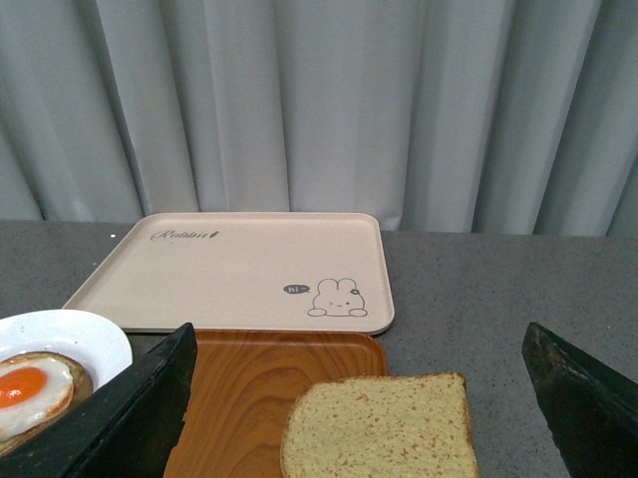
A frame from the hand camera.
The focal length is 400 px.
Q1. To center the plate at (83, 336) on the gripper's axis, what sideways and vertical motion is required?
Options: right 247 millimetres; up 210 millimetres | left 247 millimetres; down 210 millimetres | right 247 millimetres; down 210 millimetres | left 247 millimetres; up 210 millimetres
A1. left 247 millimetres; down 210 millimetres

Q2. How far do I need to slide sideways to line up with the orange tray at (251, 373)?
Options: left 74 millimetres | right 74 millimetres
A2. left 74 millimetres

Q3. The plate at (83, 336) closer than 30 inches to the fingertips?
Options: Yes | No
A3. Yes

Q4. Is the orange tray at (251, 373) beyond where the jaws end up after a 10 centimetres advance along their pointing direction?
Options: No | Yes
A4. Yes

